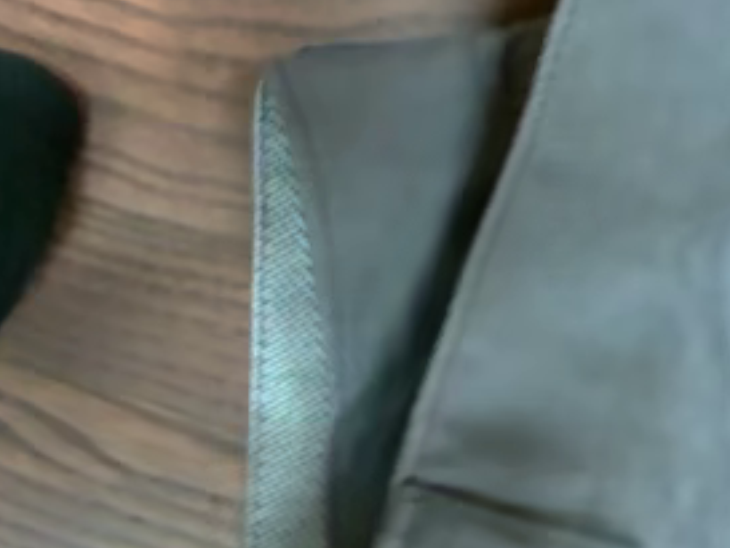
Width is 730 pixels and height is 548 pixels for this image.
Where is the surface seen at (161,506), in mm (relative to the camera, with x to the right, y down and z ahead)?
(-45, 51, 194)

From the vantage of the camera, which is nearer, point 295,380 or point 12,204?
point 12,204

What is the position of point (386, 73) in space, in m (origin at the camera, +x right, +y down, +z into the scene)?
(0.005, -0.043, 0.184)

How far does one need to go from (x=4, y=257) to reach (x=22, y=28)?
5.3 centimetres

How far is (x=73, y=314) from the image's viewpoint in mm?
190

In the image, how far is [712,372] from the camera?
18.3cm

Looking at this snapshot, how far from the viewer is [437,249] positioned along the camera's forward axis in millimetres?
183

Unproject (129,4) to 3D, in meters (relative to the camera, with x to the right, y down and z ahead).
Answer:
(-0.050, -0.057, 0.184)

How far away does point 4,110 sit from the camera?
17.2 cm

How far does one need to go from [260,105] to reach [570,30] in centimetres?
6.5

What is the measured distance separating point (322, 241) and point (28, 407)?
7.4 cm

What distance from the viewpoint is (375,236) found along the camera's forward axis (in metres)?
0.184

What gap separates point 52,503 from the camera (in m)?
0.193

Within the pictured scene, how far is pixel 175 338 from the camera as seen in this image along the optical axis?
190 mm

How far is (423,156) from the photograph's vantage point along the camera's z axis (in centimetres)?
18.4

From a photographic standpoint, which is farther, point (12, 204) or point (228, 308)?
point (228, 308)

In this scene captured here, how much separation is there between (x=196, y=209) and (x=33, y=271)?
0.124ft

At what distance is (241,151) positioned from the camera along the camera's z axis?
187 millimetres

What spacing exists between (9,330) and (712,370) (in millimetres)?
152
